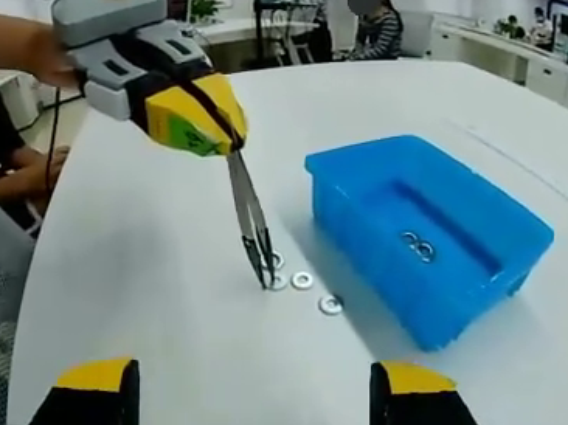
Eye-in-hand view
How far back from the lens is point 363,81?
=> Maybe 0.659 metres.
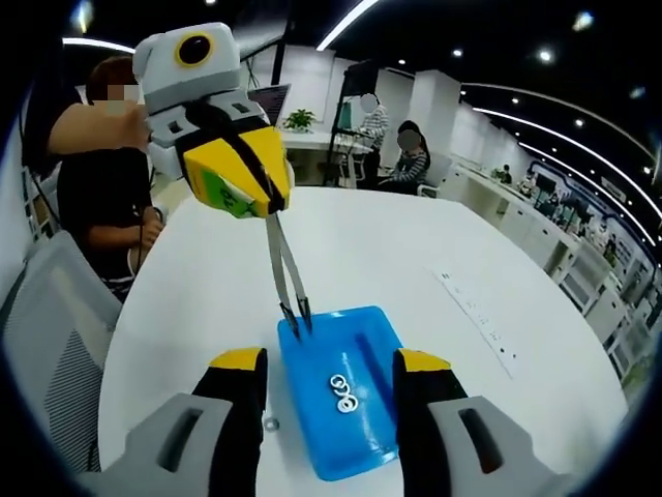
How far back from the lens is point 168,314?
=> Maybe 0.236 metres.
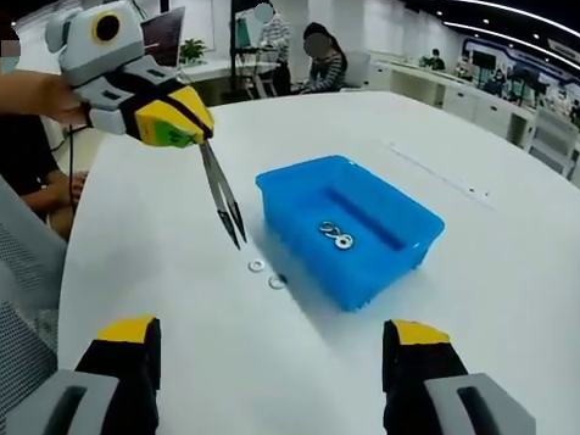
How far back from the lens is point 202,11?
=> Maybe 3.137 metres.
